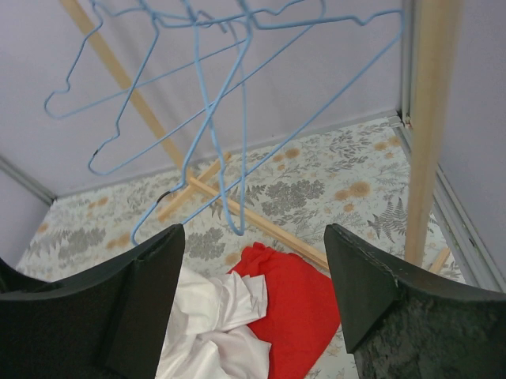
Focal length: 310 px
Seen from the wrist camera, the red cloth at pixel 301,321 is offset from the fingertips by 7.9 cm to the right.
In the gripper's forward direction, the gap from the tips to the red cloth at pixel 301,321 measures 8.9 cm.
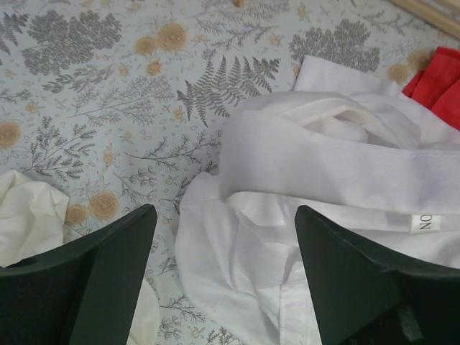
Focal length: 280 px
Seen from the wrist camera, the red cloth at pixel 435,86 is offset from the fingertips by 28.3 cm to the right.
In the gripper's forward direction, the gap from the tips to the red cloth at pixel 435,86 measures 25.5 cm.
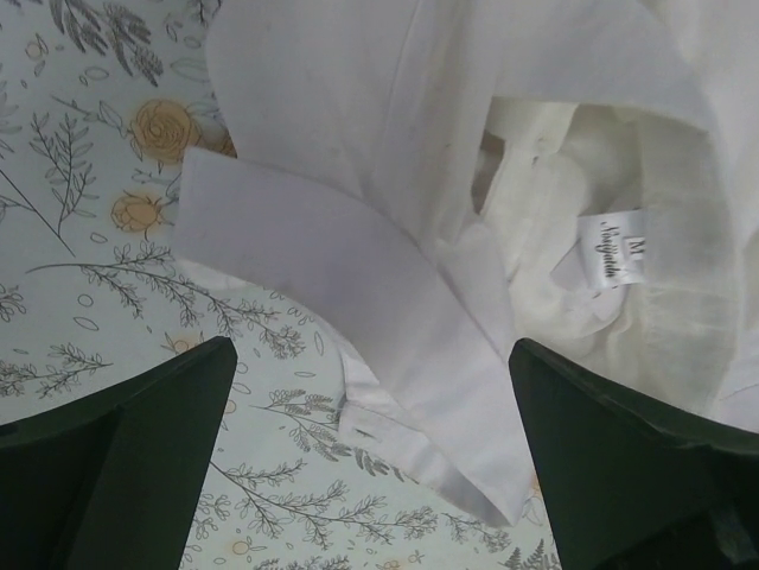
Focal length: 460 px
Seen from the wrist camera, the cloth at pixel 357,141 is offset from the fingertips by 0.5 cm to the left.
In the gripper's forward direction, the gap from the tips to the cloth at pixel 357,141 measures 6.5 cm.
